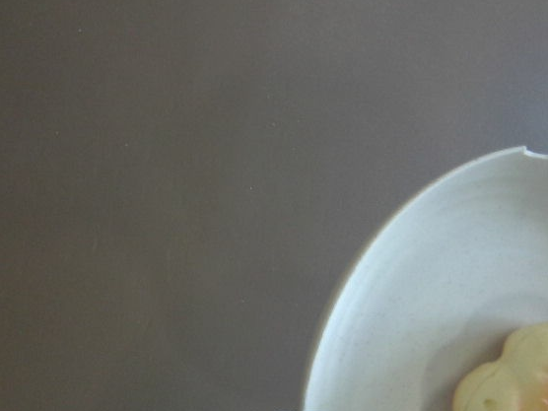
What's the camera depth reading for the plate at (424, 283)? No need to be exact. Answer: 18 centimetres
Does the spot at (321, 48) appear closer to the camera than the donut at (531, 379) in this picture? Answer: No
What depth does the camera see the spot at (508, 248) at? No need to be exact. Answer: 19 centimetres
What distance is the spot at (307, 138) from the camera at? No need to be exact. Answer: 29 centimetres
